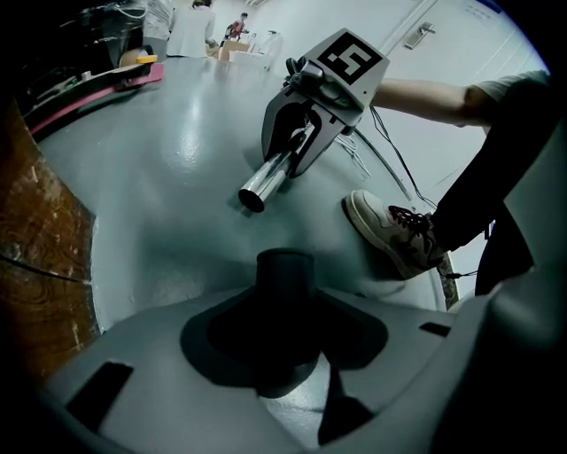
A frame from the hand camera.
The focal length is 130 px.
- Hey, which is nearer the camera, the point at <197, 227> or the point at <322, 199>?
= point at <197, 227>
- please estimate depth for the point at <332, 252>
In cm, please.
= 20
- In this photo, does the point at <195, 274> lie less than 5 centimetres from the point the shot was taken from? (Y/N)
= N
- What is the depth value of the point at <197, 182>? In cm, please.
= 15
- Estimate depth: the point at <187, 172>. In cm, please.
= 15
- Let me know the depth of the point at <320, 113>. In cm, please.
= 14
